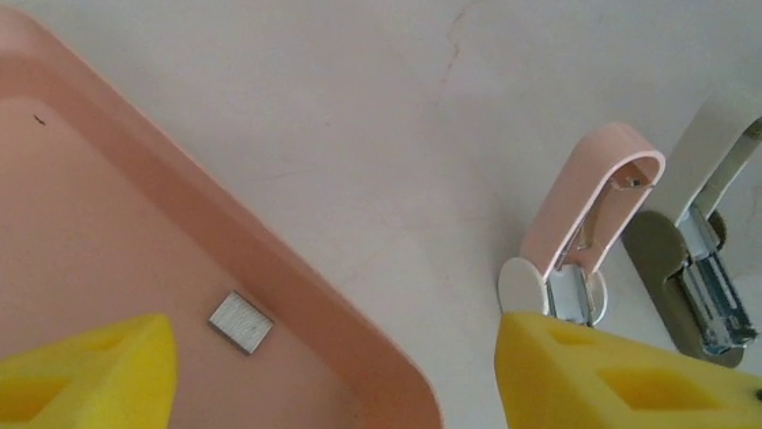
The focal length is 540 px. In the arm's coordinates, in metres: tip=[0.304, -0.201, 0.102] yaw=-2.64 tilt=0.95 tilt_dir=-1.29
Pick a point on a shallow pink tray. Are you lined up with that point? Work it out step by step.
Shallow pink tray: at (342, 331)
Going straight down, the gripper lands at: (259, 370)
Error right in the picture ≈ 0.018 m
Error up in the picture ≈ 0.008 m
Picture right, in the arm's axes = (cos(yaw), sin(yaw)) = (cos(-2.64), sin(-2.64)) = (-0.877, -0.481)
Picture up, in the arm's axes = (-sin(yaw), cos(yaw)) = (0.481, -0.877)
Move = error right × picture right + error up × picture up = 0.018 × (-0.877, -0.481) + 0.008 × (0.481, -0.877) = (-0.012, -0.016) m
Target = tip + move = (0.304, -0.201) + (-0.012, -0.016) = (0.292, -0.217) m
Length of the move = √((-0.012)² + (-0.016)²) = 0.02000 m
Lined up (within 0.02 m)? 0.02000 ≥ 0.02, so no
